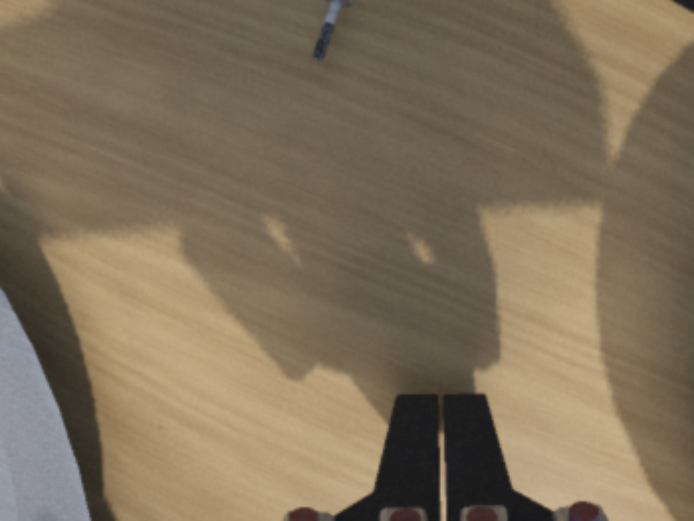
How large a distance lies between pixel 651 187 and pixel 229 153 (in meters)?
0.098

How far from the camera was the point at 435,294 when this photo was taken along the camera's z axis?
127 millimetres

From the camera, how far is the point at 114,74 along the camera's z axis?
13.7cm

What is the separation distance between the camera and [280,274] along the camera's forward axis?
0.431 ft

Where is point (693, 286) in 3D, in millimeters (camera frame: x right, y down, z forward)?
(81, 6, 120)

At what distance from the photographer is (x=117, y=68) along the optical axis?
0.450 ft

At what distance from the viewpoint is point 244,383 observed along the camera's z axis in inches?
5.20

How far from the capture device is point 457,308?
0.127 m

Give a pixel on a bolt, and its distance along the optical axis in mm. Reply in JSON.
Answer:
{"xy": [336, 4], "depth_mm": 126}

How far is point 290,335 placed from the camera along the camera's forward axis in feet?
0.429

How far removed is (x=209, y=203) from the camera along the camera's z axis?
0.134 m

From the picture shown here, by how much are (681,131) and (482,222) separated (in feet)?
0.177

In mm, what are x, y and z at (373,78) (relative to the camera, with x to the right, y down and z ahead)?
(5, -42, 130)
